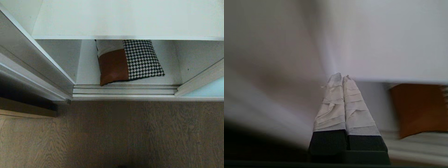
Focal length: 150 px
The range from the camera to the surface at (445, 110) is 59.6 centimetres.
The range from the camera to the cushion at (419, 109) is 64.0 centimetres.
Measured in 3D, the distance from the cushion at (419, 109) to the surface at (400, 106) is 8.7 centimetres.
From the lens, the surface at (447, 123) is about 59.3 centimetres away.
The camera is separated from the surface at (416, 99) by 65.6 centimetres.
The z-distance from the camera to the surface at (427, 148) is 63.4 centimetres.
